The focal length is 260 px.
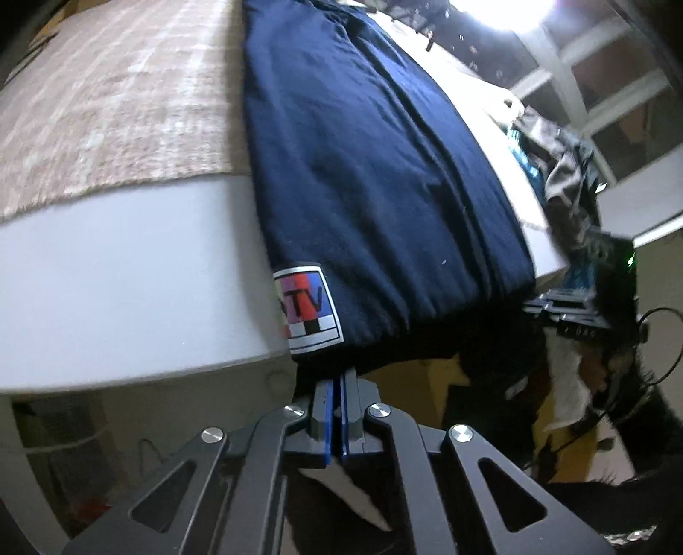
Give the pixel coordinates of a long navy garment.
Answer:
[376,171]

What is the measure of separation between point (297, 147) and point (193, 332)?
0.353 feet

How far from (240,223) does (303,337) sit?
0.218ft

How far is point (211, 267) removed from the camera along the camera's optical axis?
112 mm

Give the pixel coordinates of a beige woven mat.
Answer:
(107,107)

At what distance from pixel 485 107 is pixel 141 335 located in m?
0.673

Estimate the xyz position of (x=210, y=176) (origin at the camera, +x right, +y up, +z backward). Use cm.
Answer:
(-7.1, 6.3, -12.3)

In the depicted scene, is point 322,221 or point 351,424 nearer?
point 351,424

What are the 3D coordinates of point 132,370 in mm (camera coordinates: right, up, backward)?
(-89, -34, -84)

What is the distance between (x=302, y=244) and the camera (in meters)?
0.113

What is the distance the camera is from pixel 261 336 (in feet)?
0.370

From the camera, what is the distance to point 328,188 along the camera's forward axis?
128mm

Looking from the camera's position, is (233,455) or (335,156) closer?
(233,455)

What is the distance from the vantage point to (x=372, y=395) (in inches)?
3.51

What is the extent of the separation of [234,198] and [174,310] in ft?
0.213

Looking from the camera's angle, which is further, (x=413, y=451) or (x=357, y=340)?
(x=357, y=340)

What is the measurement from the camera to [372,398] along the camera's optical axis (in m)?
0.087

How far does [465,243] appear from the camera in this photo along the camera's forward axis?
16.9cm

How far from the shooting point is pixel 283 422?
7.2 cm

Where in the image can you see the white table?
(128, 290)
